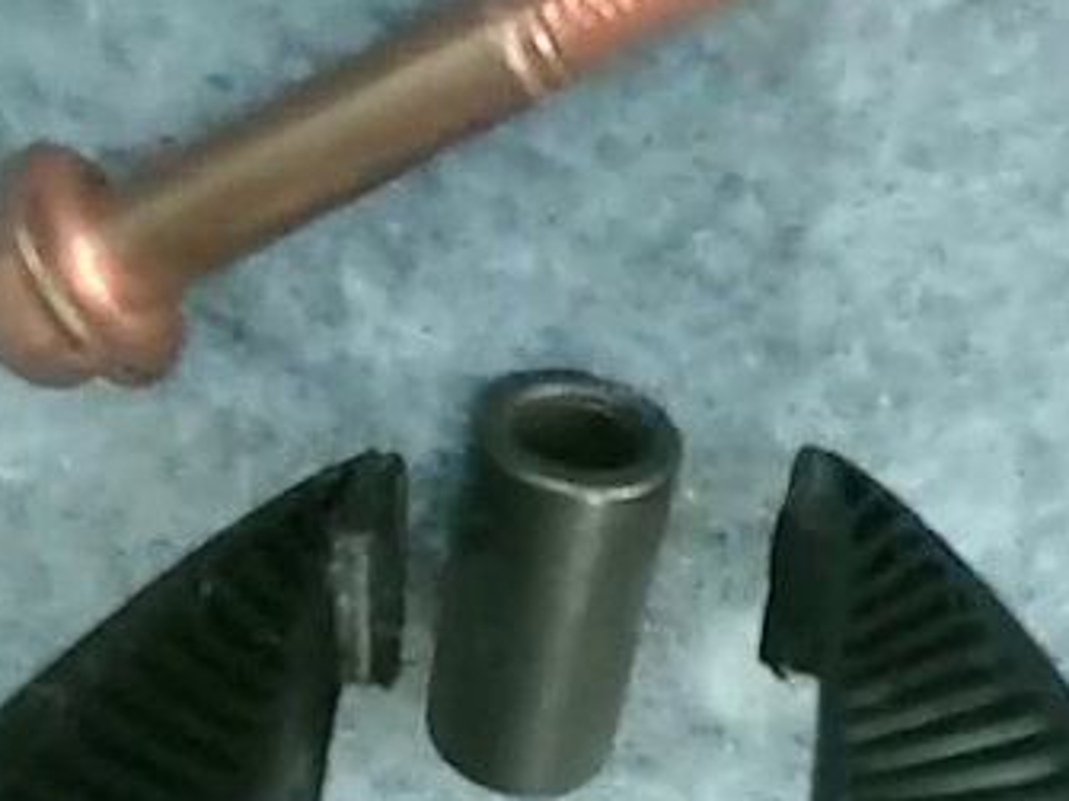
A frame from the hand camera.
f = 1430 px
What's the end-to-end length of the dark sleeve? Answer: About 3.6 cm
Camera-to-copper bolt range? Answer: About 10.5 cm
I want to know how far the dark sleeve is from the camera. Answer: About 11.2 cm
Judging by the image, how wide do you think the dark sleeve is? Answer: About 1.7 cm
